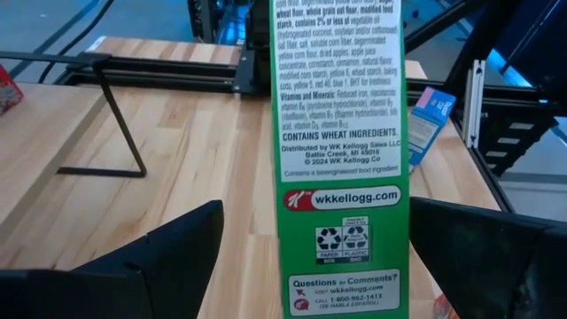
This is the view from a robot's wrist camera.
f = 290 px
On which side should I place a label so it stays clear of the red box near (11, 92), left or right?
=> right
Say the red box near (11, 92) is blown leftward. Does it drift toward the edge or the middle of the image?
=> the edge
